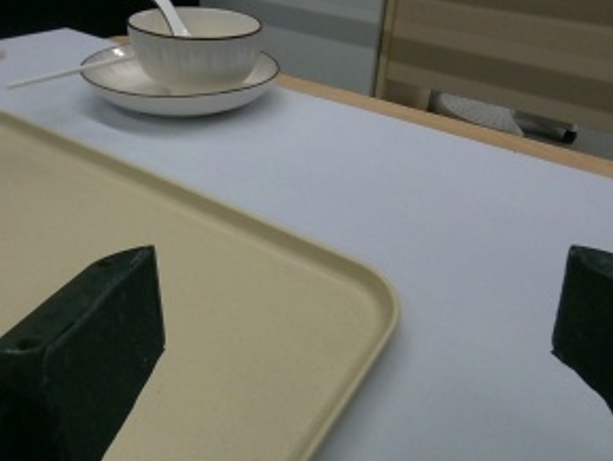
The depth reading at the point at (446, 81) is 1387 mm.
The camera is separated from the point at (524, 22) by 1184 mm.
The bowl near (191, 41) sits 359 mm from the camera.
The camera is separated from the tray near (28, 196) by 290 mm.
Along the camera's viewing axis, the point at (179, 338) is 206 mm out.
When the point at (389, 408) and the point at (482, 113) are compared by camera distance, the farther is the point at (482, 113).
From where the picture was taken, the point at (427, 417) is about 181 mm away.
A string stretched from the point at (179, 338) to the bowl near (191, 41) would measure 249 mm.
